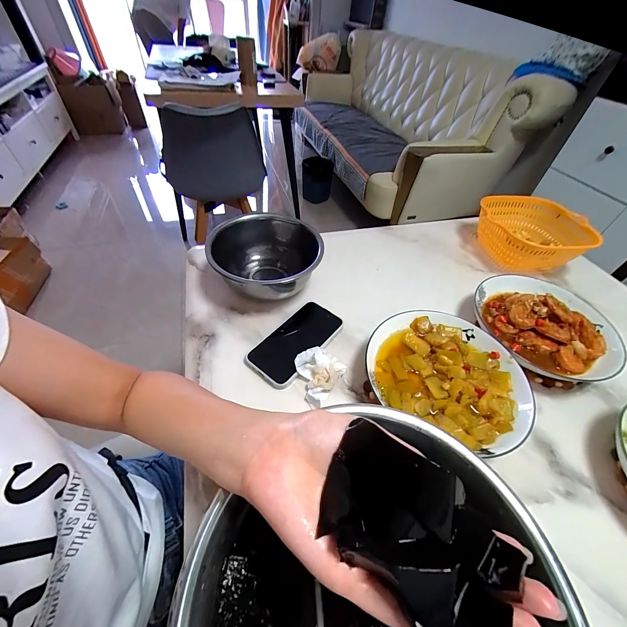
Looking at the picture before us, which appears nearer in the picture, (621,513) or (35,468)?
(35,468)

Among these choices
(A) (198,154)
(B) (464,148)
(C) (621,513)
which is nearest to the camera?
(C) (621,513)

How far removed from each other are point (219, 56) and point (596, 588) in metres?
2.18

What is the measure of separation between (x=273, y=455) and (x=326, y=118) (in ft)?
9.47

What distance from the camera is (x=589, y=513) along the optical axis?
296 mm

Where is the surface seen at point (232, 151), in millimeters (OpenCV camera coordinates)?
(-320, -643, 1122)

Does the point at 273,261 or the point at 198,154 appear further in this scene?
the point at 198,154

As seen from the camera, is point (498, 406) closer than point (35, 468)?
No

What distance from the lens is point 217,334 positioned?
419 mm

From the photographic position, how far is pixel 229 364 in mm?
390

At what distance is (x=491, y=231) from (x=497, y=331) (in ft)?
0.80

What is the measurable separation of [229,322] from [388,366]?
0.24 meters

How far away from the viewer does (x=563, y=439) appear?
346 mm

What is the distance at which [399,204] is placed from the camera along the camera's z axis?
169.5 centimetres

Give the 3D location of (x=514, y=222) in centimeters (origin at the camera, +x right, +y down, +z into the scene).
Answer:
(46.3, -21.1, 65.4)

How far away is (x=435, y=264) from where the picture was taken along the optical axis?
559mm

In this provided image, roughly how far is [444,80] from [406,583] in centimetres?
218.3

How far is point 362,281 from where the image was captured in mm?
533

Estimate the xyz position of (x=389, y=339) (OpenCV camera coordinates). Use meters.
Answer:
(0.107, 0.037, 0.402)

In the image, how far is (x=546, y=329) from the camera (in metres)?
0.41

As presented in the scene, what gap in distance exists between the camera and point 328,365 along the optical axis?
0.38 m

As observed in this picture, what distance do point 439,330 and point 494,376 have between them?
0.291 ft

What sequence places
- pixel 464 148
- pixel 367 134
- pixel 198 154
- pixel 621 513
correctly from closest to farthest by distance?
pixel 621 513 < pixel 198 154 < pixel 464 148 < pixel 367 134
